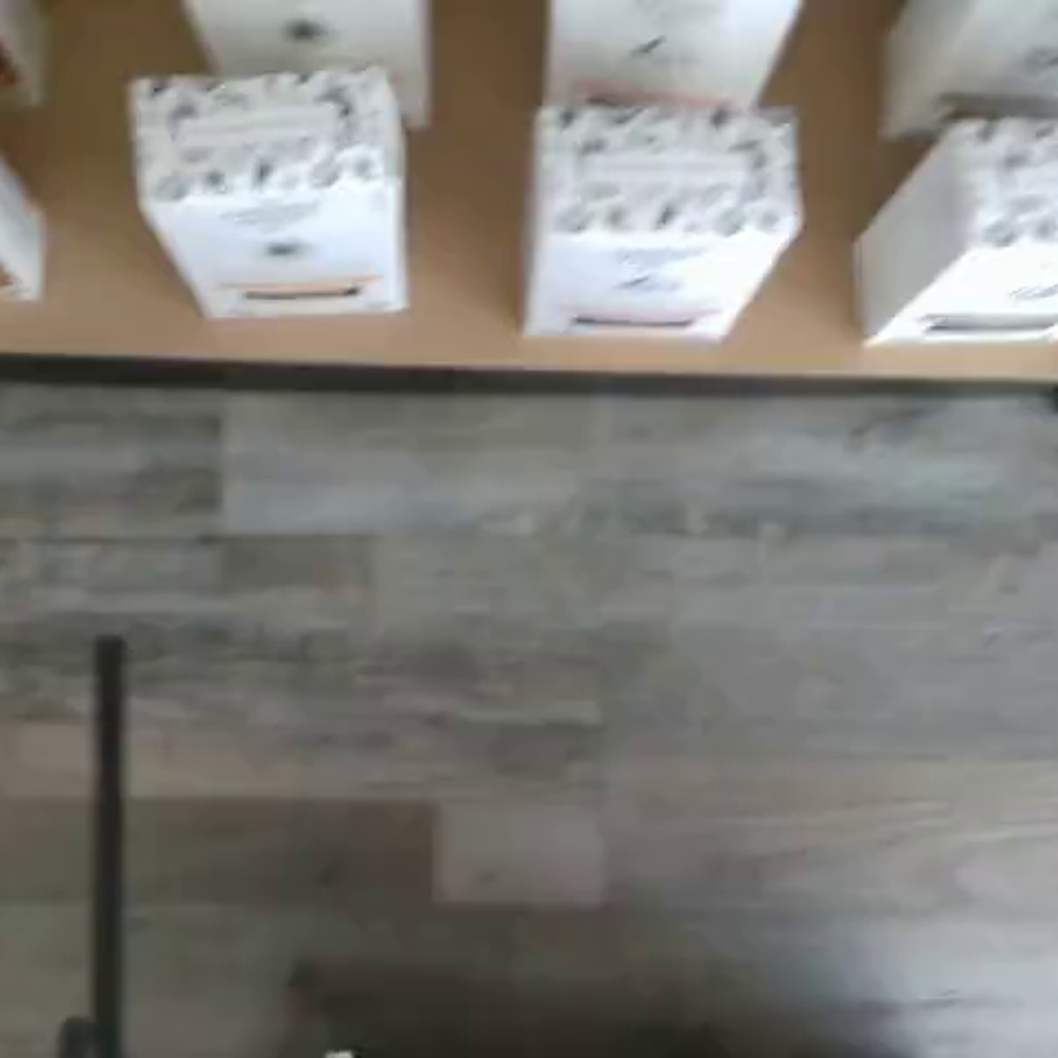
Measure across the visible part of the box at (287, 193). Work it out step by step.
Physical span ≈ 12.5 cm
Edge pixels: (141, 200), (403, 189)
Span in pixels = √((403 − 141)² + (200 − 189)²) = 262 px
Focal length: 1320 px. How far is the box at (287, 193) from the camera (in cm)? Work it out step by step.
Distance from the camera = focal length × physical span ÷ span in pixels = 1320 × 12.5 ÷ 262 = 63.0 cm
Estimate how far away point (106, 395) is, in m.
0.883
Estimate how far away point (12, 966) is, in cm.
83.4
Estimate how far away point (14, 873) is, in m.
0.842
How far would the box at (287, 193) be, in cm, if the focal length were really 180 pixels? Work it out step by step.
Distance from the camera = focal length × physical span ÷ span in pixels = 180 × 12.5 ÷ 262 = 8.6 cm
